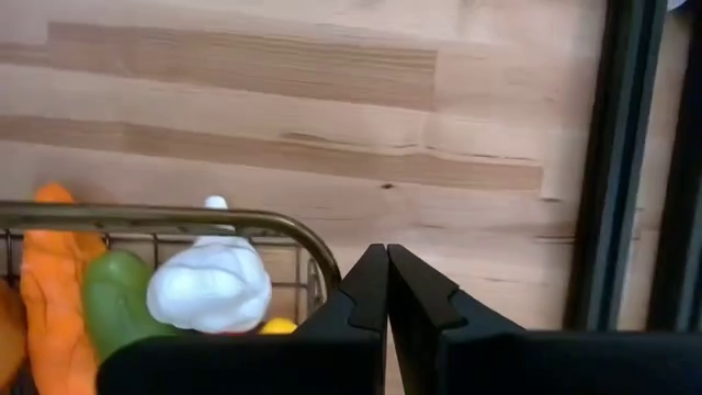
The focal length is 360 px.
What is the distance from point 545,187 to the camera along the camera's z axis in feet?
0.74

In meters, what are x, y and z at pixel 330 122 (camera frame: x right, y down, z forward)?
(-0.016, -0.047, 0.217)

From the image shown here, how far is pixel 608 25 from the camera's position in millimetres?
218

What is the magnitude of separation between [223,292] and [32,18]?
0.659 ft

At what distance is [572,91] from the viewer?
0.727ft

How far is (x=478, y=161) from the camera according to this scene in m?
0.22

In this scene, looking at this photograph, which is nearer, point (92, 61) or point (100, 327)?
point (100, 327)

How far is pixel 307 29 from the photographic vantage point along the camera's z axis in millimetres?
214

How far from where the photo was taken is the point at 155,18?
0.691 feet

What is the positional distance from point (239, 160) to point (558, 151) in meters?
0.20

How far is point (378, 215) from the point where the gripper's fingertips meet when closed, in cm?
11.2

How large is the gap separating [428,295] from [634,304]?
23.1 cm

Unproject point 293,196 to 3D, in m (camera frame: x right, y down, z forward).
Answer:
(-0.039, -0.002, 0.219)

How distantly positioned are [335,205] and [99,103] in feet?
0.51

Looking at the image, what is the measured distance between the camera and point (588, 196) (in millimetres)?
223

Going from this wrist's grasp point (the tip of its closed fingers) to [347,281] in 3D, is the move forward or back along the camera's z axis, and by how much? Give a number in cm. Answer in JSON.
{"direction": "back", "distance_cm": 3.0}

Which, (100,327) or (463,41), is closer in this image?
(100,327)

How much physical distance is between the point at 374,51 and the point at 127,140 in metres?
0.16

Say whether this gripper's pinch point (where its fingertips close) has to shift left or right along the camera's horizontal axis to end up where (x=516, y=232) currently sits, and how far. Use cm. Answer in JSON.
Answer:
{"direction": "right", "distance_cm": 9.1}

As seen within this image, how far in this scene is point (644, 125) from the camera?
0.21 m

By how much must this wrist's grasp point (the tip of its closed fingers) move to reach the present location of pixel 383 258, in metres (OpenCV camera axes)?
(-0.003, -0.003, -0.016)

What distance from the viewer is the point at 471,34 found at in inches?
8.57

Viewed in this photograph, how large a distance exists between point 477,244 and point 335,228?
9.0 centimetres

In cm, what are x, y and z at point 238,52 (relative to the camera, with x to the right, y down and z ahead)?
(-7.1, -8.9, 21.3)

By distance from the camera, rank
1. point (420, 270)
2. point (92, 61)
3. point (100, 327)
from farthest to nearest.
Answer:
point (92, 61)
point (100, 327)
point (420, 270)

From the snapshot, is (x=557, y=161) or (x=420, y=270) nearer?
(x=420, y=270)

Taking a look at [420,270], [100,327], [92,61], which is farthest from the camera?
[92,61]
